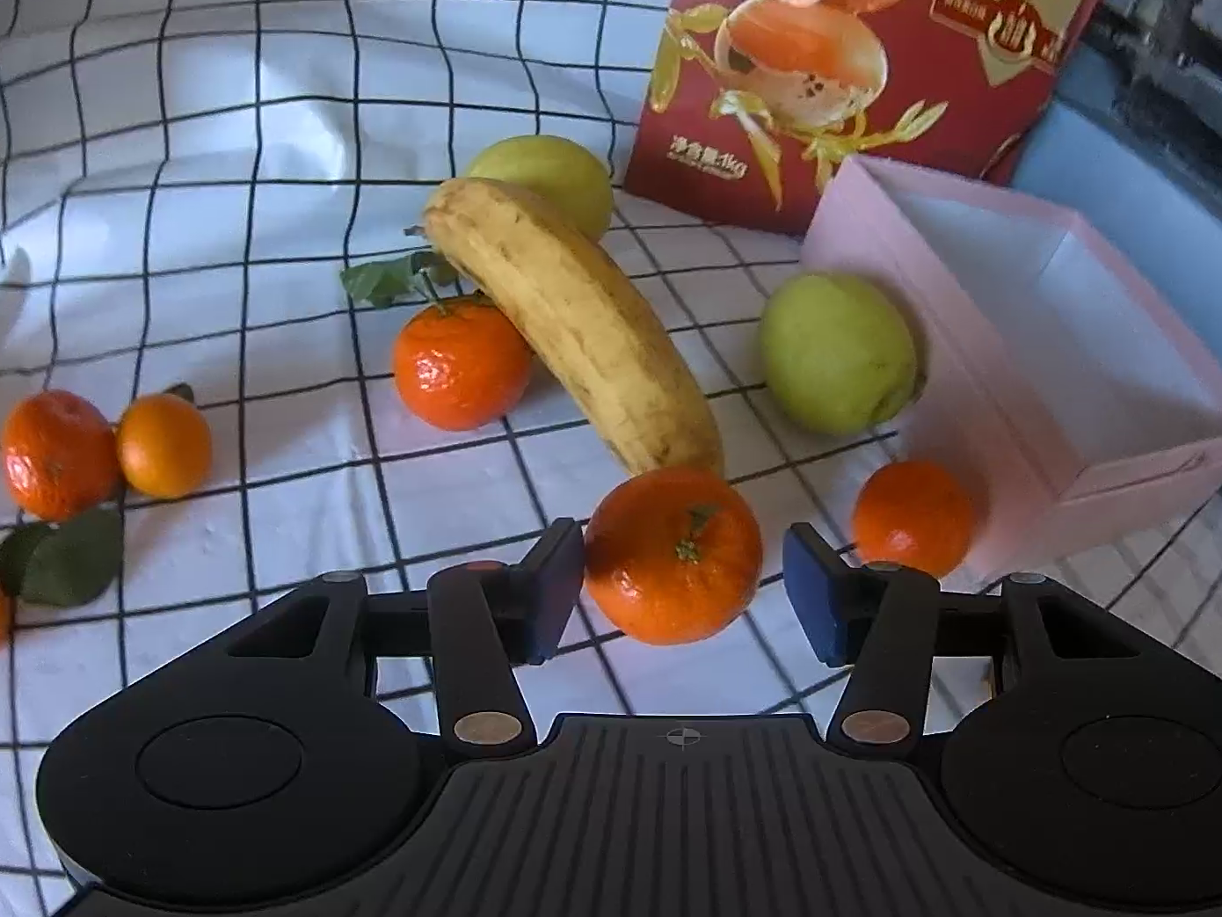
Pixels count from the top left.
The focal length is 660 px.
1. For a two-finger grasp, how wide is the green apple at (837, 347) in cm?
5.6 cm or so.
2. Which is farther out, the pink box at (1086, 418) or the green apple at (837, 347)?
That's the pink box.
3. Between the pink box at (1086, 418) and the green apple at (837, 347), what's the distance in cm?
Estimated: 18.9 cm.
